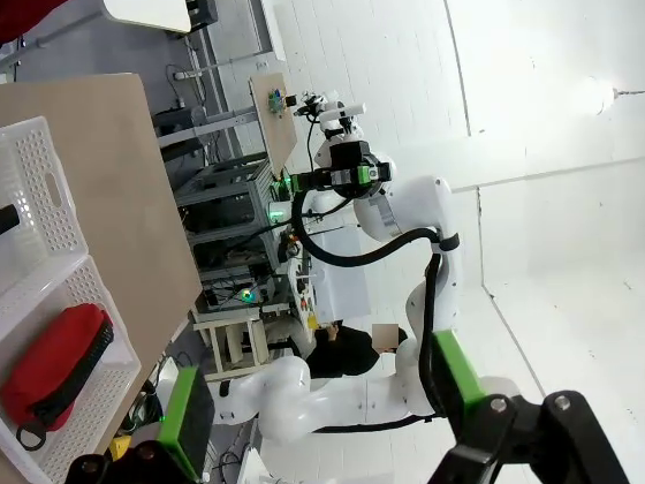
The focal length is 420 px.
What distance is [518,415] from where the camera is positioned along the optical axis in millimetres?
97

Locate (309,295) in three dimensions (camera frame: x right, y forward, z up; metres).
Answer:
(-0.084, 2.693, -0.347)

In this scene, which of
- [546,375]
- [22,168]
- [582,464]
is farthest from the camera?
[546,375]

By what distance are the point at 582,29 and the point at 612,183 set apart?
1.728 metres

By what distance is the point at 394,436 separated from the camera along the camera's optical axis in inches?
111.87

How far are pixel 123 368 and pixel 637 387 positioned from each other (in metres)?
3.495

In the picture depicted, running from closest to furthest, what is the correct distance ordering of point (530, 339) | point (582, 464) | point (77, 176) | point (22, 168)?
point (582, 464) < point (22, 168) < point (77, 176) < point (530, 339)

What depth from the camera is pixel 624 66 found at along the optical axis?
133.41 inches

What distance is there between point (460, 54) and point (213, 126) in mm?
2728

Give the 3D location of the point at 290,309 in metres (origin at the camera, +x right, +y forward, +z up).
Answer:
(-0.216, 2.850, -0.464)

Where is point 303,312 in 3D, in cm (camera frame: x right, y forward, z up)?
(-12.1, 268.6, -45.9)

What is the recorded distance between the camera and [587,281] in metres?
3.939

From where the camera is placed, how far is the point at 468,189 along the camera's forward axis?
165.42 inches

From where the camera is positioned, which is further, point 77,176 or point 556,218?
point 556,218

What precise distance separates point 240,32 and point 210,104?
0.827m

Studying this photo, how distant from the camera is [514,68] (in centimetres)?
364.6

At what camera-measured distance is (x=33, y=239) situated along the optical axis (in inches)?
20.12

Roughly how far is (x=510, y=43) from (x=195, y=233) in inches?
135.47

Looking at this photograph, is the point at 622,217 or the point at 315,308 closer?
the point at 315,308

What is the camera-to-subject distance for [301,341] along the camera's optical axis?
273.8 centimetres

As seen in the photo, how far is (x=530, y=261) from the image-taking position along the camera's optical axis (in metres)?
4.401

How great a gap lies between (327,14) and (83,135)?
3.673 metres

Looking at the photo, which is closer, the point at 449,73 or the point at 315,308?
the point at 315,308
